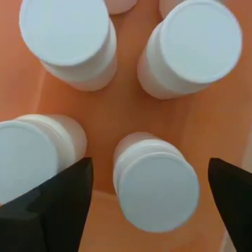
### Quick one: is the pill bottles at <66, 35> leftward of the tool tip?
yes

